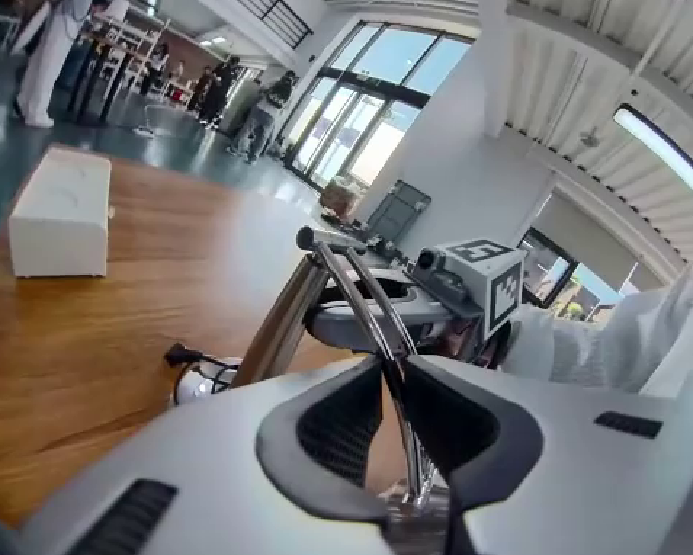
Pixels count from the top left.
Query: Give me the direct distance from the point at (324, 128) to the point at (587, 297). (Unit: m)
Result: Roughly 6.02m in a straight line.
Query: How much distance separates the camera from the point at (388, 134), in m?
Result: The camera is 3.61m from the point at (388, 134).
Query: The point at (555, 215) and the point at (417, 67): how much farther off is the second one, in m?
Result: About 0.86m.
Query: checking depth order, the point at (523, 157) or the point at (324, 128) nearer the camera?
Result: The point at (523, 157).
